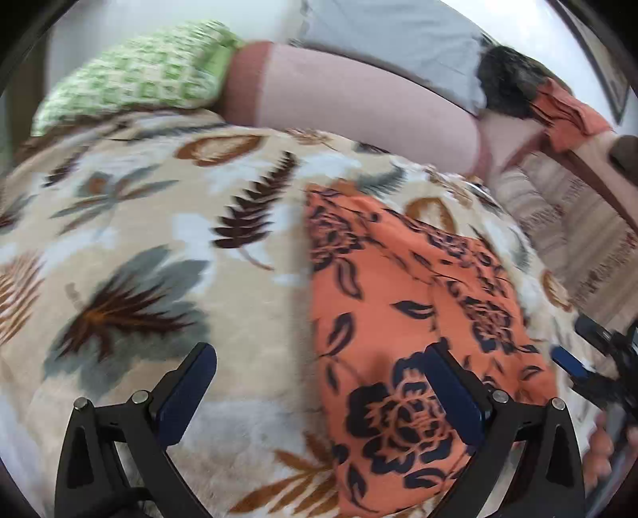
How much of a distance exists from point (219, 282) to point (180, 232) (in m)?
0.074

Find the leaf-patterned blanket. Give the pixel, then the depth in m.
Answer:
(151,247), 0.187 m

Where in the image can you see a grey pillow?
[390, 36]

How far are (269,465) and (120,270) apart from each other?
0.631ft

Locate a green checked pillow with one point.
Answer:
(135,80)

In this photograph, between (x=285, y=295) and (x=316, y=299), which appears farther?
(x=285, y=295)

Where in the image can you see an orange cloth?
[566, 115]

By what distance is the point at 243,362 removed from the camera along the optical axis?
0.154 meters

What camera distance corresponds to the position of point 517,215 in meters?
0.514

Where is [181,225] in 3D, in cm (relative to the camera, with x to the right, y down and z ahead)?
(-13.7, -4.8, 21.4)

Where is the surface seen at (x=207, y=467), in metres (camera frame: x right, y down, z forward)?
(-0.066, 0.115, 0.098)

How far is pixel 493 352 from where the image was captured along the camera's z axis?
158 millimetres

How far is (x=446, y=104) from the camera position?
0.510 meters

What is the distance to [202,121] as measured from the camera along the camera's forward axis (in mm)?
376

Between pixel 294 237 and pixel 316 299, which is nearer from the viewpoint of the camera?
pixel 316 299

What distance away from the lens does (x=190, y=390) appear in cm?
8.0

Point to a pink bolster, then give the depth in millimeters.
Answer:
[351, 103], 450 millimeters

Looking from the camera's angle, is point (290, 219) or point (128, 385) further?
point (290, 219)

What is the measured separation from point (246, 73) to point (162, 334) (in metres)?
0.538

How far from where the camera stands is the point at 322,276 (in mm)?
169

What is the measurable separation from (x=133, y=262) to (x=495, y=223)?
24.23 inches

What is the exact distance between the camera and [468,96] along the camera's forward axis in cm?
52.2
